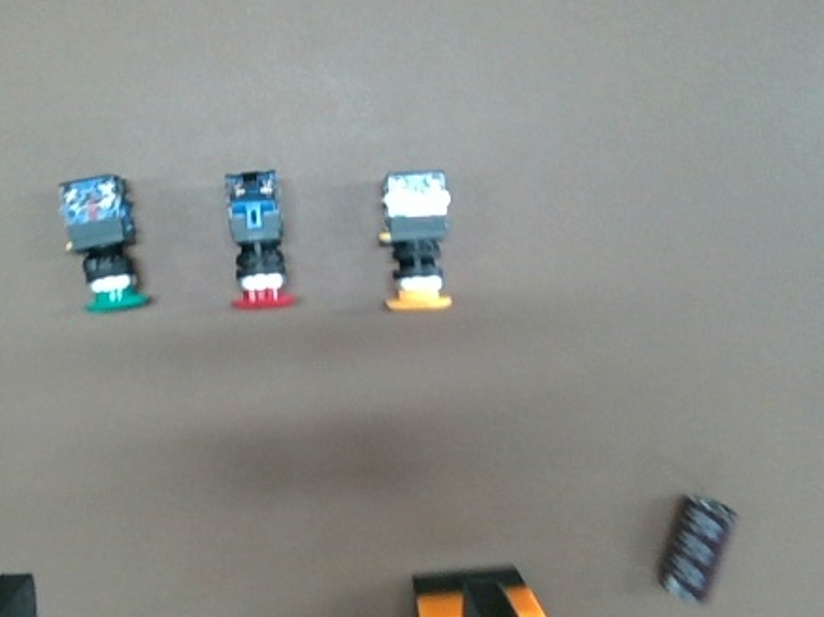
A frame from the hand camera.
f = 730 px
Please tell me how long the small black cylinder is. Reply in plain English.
Looks like 0.066 meters.
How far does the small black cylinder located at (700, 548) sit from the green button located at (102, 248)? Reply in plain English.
The distance is about 0.415 meters.
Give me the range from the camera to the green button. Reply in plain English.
The green button sits about 0.434 meters away.
